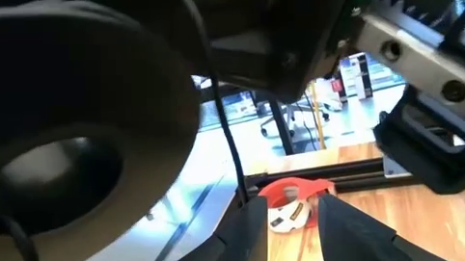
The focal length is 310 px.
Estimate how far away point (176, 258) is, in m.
1.950
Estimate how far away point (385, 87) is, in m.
3.087
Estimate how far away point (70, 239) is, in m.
0.069
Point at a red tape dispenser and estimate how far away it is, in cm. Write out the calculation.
Pixel: (291, 194)
Opposite edges: (293, 177), (304, 226)
Apparent size = √((304 − 293)² + (226 − 177)²) = 50 px
Real size ≈ 8.6 cm
Depth = focal length × real size / apparent size = 310 × 8.6 / 50 = 53.3 cm
